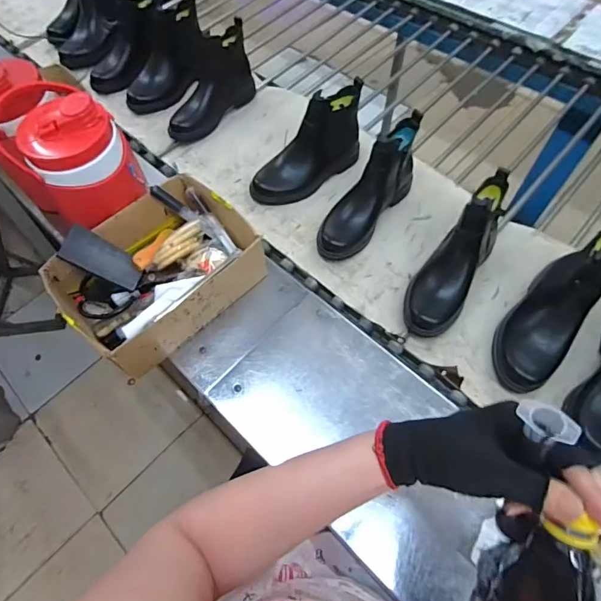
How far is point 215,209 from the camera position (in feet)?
2.240

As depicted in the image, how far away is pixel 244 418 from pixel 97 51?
996mm

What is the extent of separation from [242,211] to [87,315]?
0.333m

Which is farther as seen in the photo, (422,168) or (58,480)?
(58,480)

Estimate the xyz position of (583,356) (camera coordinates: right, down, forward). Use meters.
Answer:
(0.421, 0.083, 0.670)

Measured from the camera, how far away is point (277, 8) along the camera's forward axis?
3.894 ft

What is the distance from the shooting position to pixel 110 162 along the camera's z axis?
1.992 feet

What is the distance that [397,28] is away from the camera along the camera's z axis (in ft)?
3.668

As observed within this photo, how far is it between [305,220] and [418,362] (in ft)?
1.061

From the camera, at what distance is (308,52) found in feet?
3.835

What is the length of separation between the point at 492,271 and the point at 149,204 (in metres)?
0.574

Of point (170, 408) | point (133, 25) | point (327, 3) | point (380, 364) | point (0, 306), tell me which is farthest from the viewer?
point (0, 306)

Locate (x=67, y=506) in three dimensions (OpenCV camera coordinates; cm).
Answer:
(-66.5, 58.7, 122.8)

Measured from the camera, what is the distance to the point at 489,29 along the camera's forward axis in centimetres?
103.1

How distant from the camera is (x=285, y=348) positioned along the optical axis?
65.7 cm

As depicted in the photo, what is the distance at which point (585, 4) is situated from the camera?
3.390 feet

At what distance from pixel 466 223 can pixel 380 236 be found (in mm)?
172

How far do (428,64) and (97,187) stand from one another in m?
0.876

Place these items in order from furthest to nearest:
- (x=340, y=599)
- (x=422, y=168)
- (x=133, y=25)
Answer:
(x=133, y=25) → (x=422, y=168) → (x=340, y=599)

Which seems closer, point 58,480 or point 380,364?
point 380,364

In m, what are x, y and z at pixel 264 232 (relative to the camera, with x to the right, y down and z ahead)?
(-0.067, -0.124, 0.792)

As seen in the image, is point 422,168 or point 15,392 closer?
point 422,168

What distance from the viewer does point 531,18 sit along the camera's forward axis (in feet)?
3.364
